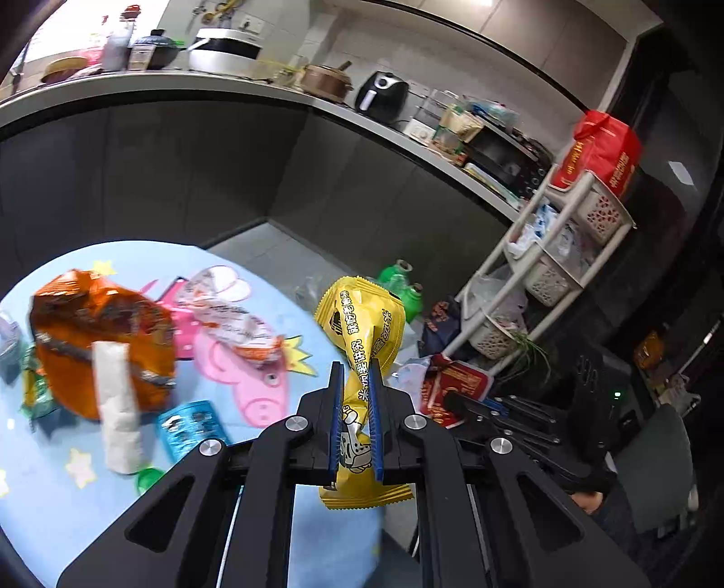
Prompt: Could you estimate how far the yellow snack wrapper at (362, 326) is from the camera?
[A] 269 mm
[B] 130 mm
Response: B

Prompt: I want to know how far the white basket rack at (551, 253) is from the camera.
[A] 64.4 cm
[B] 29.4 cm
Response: A

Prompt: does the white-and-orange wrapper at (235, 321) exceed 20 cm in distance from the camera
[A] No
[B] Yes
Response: B

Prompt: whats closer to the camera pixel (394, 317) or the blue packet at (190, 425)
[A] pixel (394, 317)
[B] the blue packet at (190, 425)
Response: A

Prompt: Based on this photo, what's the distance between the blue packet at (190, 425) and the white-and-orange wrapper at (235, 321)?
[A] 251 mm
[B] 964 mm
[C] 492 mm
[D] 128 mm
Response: D

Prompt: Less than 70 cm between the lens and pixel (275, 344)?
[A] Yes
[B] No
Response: A

